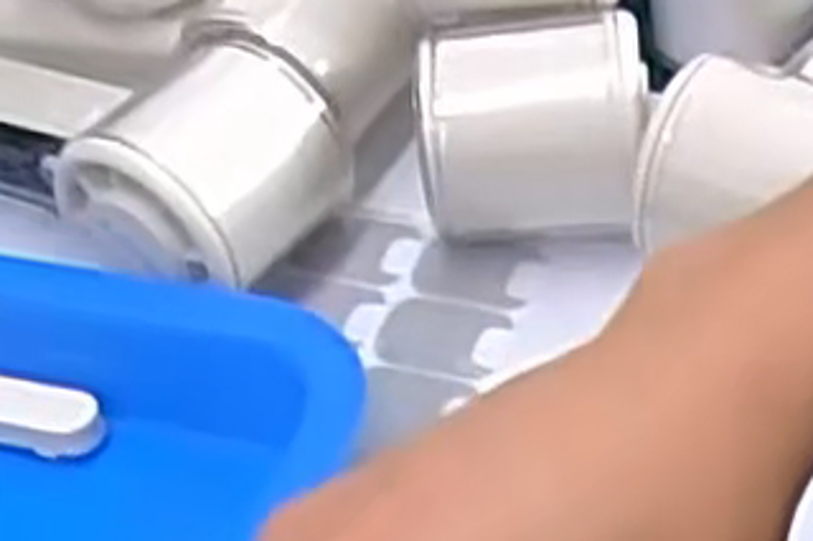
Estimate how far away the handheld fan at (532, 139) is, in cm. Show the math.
Opposite edges: (417, 124), (646, 124)
Actual size ≈ 6.2 cm
Size in pixels = 646 - 417 = 229 px
Focal length ≈ 1690 px
Distance from the camera = focal length * actual size / size in pixels = 1690 * 6.2 / 229 = 45.8 cm
